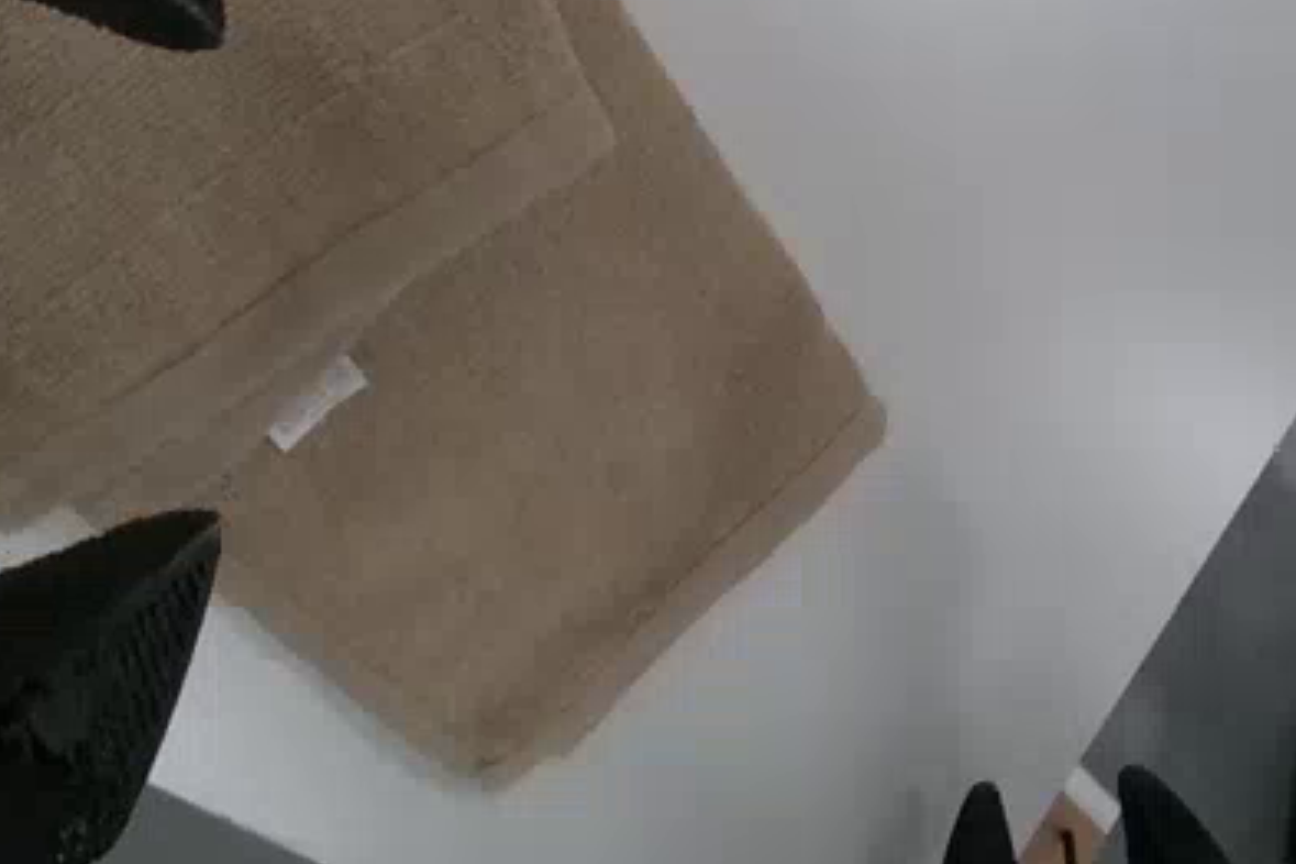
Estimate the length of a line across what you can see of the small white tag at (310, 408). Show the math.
Actual size ≈ 2.5 cm
Edges: (273, 440), (357, 370)
Size in the image = √((357 − 273)² + (440 − 370)²) = 109 px
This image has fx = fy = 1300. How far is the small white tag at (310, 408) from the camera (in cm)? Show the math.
Distance from the camera = focal length × actual size / size in the image = 1300 × 2.5 / 109 = 29.8 cm
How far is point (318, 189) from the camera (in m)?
0.28
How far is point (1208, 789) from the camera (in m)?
2.57
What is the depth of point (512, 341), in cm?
33.8
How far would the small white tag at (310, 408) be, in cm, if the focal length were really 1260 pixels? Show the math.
Distance from the camera = focal length × actual size / size in the image = 1260 × 2.5 / 109 = 28.9 cm
